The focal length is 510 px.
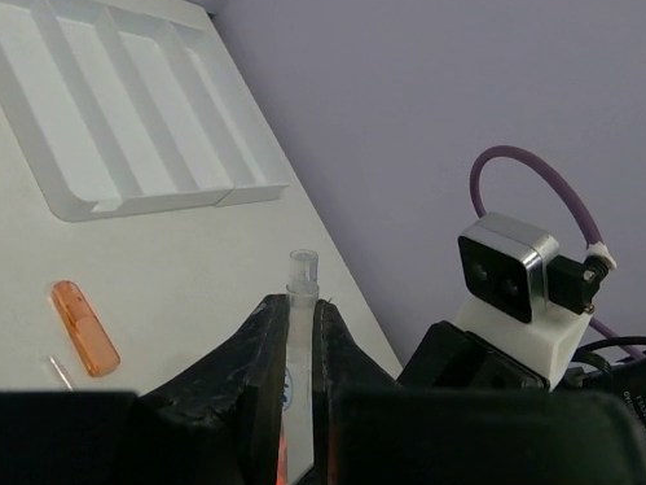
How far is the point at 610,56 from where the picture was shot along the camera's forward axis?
2.108ft

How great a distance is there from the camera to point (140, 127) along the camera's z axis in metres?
0.594

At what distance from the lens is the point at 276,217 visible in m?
0.725

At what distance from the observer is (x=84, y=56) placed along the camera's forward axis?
582 millimetres

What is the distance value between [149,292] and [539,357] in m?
0.373

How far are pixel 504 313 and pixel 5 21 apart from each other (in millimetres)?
560

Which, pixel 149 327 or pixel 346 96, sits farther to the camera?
pixel 346 96

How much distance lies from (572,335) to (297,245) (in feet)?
1.723

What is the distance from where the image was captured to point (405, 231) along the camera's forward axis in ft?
2.617

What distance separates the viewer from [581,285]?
21.4 cm

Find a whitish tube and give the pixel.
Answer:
[303, 279]

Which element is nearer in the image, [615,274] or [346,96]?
[615,274]

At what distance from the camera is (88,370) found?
0.402 meters

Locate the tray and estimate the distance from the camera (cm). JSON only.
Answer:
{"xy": [166, 202], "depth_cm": 54.6}

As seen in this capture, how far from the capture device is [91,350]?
40.5 cm

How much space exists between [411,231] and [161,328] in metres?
0.439

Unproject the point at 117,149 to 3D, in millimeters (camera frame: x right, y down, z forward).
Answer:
(-209, -94, 514)

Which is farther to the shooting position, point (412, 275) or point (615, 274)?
point (412, 275)

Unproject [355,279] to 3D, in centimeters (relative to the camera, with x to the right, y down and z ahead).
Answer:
(5.4, 6.2, 84.9)
